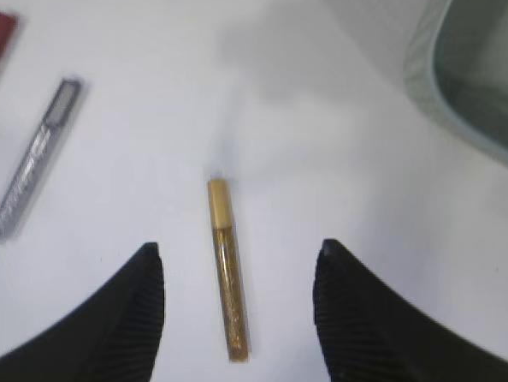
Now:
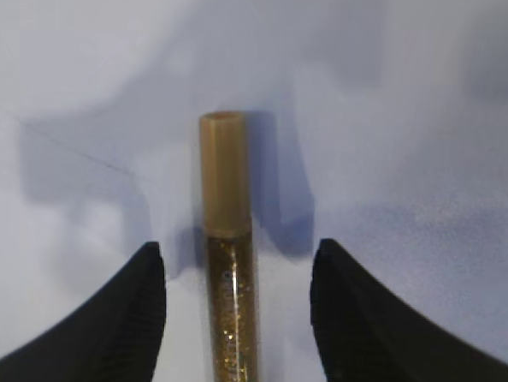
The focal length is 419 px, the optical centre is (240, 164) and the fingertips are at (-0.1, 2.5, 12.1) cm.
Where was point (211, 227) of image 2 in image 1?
[215, 224]
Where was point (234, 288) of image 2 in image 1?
[223, 252]
